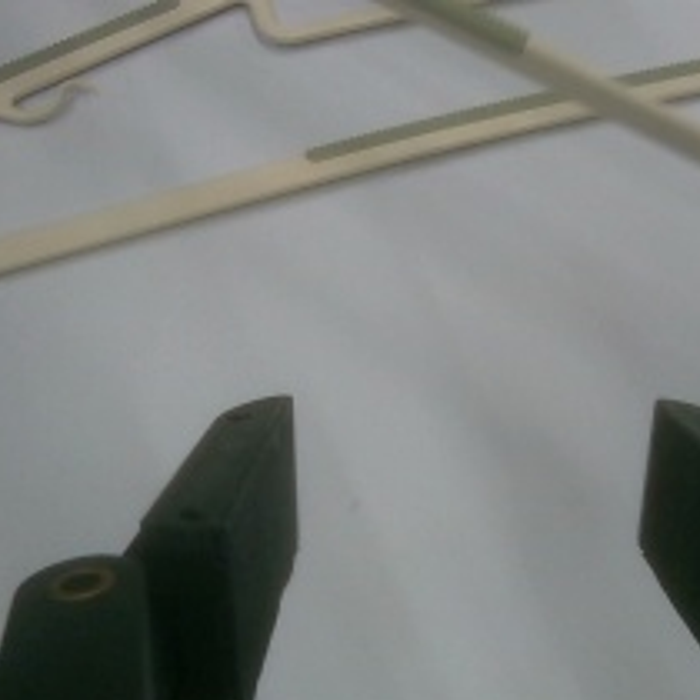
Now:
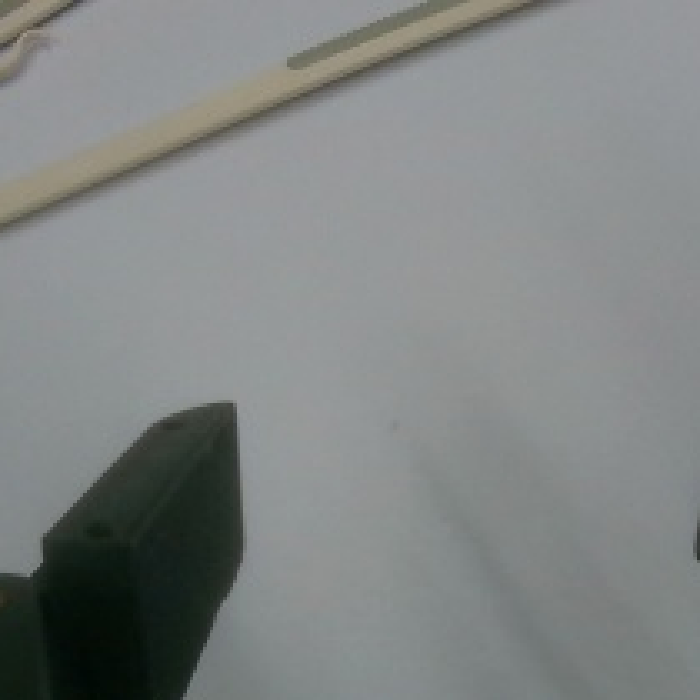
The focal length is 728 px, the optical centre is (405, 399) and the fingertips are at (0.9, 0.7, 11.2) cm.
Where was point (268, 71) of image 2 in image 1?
[288, 160]
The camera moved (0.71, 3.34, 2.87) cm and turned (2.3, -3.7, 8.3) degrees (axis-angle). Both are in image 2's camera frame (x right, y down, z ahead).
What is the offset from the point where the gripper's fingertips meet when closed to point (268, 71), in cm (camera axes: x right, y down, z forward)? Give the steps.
In image 1: (288, 160)
Lens distortion: small
With the camera's turn undone = (288, 160) rotated by (-2.3, 3.7, -8.3) degrees = (306, 210)
Shift in y = 210 - 71 = 139 px
Pixels from centre = 210 - 399 = -189 px
Depth = (focal length · move down - pixels from centre · move ahead) / shift = (728 · 3.34 - (-189) · 2.87) / 139 = (2431.52 - (-542.43)) / 139 = 2973.95 / 139 = 21.4 cm
Right of the camera = (x - centre x) · depth / focal length = (268 - 405) · 21.4 / 728 = -4.0 cm
Down from the camera = (y - centre y) · depth / focal length = (71 - 399) · 21.4 / 728 = -9.6 cm
From the fingertips = (right, down, depth) - fingertips = (-4.0, -9.6, 21.4) - (0.9, 0.7, 11.2) = (-4.9, -10.3, 10.2) cm
Is that point where the fingertips would close? no
